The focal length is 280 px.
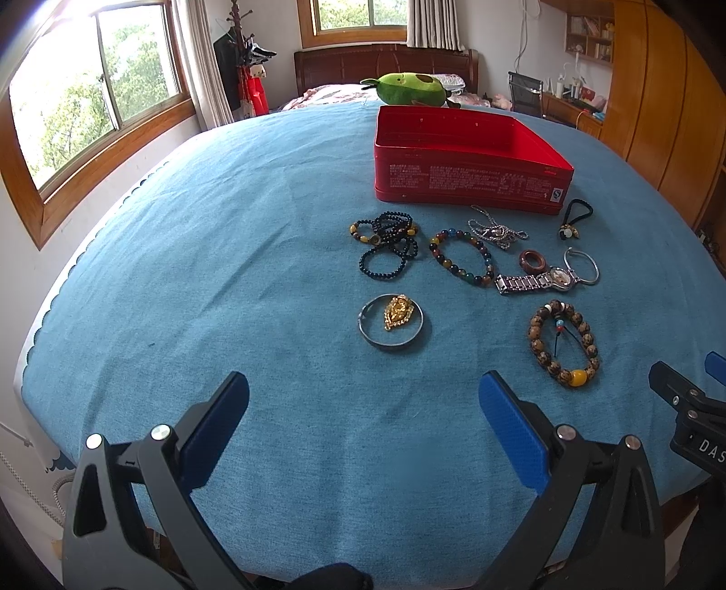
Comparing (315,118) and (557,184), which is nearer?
(557,184)

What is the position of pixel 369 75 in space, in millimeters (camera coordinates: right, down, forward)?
(45, -2169, 2067)

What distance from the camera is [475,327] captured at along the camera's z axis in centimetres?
20.0

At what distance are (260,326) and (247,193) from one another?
236 millimetres

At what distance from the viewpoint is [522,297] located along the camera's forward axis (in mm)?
215

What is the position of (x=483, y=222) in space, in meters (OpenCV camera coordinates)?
(0.130, -0.084, 0.278)

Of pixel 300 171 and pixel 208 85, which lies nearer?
pixel 300 171

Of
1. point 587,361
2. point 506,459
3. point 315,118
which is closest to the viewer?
point 506,459

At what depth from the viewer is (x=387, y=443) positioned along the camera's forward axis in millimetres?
154

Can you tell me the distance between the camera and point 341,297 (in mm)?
227

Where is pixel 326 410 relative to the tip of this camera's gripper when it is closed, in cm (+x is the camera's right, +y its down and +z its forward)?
(-2.4, 3.7, 3.9)

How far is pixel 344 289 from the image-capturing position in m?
0.232

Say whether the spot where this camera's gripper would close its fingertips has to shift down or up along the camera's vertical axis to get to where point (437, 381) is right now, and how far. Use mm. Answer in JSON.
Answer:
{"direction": "down", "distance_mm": 20}

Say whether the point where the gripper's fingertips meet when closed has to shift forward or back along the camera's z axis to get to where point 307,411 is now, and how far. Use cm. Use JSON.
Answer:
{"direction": "forward", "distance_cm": 3.9}

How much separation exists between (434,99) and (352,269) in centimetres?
60.2

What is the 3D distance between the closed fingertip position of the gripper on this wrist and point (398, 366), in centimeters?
6.2

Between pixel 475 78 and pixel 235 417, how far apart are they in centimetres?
313.4

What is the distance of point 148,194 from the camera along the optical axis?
0.431m

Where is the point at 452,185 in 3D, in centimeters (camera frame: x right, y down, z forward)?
(9.7, -12.6, 28.2)

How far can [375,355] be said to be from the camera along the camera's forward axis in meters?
0.193

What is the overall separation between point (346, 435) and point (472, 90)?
3082 millimetres

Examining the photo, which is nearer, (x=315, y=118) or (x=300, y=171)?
(x=300, y=171)

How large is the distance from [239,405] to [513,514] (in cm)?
16.7

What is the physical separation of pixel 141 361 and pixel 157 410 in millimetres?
58

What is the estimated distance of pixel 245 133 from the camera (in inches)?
22.96

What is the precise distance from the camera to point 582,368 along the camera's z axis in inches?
6.62

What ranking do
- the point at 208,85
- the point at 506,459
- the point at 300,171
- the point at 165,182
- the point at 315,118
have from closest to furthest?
the point at 506,459, the point at 300,171, the point at 165,182, the point at 315,118, the point at 208,85
